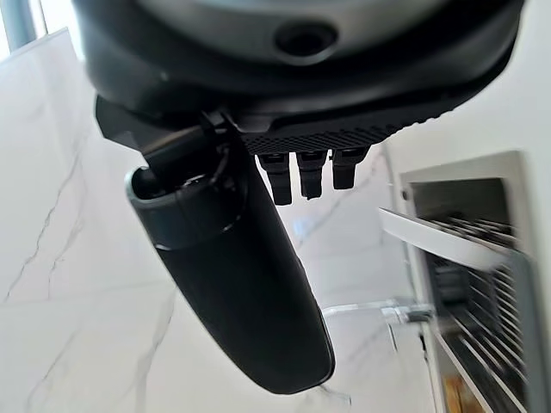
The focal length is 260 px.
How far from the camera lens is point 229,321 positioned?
66 millimetres

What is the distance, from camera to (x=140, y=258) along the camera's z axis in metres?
0.75

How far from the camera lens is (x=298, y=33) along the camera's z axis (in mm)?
42

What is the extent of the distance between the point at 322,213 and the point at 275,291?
633 mm

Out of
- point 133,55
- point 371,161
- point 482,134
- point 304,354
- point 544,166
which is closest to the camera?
point 133,55

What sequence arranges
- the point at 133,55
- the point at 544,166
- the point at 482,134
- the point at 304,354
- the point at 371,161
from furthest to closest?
the point at 371,161
the point at 482,134
the point at 544,166
the point at 304,354
the point at 133,55

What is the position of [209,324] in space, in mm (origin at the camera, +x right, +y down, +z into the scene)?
(-16, 28, 67)

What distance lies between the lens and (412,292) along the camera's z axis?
2.138ft

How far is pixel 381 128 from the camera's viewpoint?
6.7cm

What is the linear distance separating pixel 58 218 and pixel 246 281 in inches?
38.48

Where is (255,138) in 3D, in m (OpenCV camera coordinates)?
(-0.005, -0.022, 0.072)

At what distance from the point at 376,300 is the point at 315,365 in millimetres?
666

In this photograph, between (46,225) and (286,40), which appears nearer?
(286,40)

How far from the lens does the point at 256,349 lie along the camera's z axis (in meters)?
0.07

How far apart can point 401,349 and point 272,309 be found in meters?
0.76

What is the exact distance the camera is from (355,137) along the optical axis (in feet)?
0.25

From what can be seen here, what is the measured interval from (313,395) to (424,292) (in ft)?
1.43

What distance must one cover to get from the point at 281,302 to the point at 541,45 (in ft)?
0.74

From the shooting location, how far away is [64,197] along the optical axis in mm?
786

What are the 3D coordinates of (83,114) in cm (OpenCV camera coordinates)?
(-55.0, -29.8, 74.7)

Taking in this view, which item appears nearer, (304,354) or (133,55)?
(133,55)

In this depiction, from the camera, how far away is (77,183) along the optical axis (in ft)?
2.53

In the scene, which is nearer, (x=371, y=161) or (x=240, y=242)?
(x=240, y=242)
